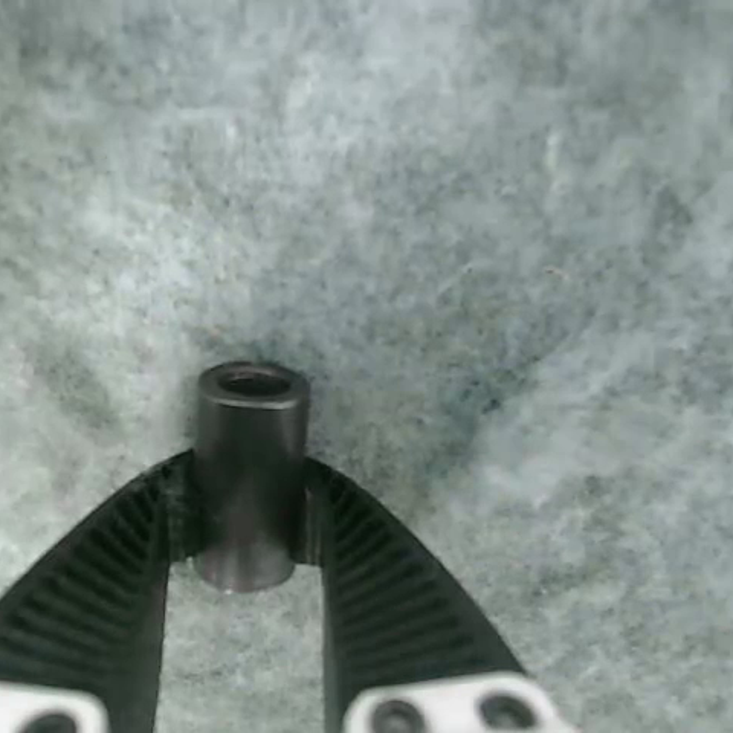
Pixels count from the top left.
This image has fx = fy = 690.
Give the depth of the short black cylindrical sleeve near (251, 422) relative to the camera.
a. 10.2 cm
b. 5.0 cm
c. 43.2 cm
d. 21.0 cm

a

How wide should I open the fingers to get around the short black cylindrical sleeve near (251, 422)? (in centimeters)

1.7 cm

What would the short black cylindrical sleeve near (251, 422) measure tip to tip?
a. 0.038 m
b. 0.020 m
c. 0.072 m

a

